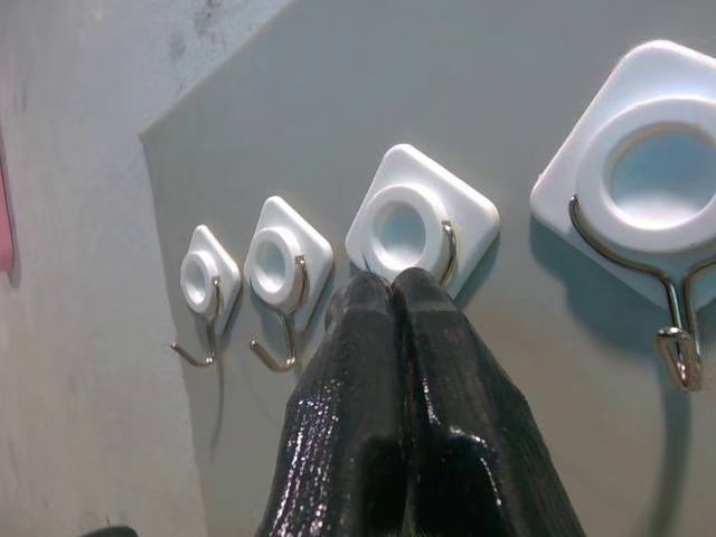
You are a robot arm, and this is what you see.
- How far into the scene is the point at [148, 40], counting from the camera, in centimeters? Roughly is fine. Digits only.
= 25
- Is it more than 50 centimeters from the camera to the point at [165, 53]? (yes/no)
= no
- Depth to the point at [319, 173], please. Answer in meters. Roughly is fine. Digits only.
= 0.16
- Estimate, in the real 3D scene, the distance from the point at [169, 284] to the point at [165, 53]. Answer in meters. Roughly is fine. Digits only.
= 0.13
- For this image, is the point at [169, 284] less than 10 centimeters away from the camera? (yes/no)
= no
